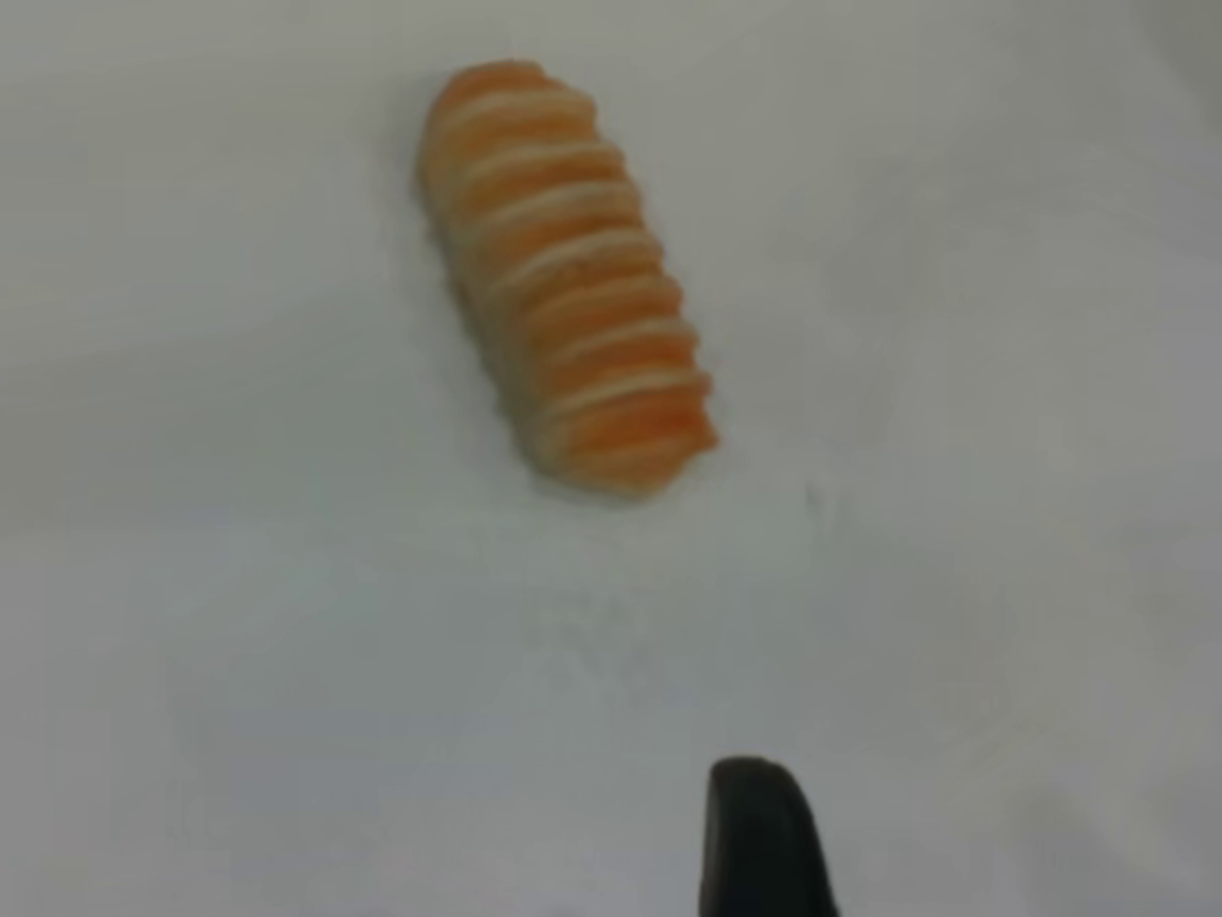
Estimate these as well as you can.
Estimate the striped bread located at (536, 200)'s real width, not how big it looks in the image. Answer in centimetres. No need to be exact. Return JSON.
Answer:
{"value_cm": 6}
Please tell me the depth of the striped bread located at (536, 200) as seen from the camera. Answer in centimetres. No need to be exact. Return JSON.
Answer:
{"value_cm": 41}
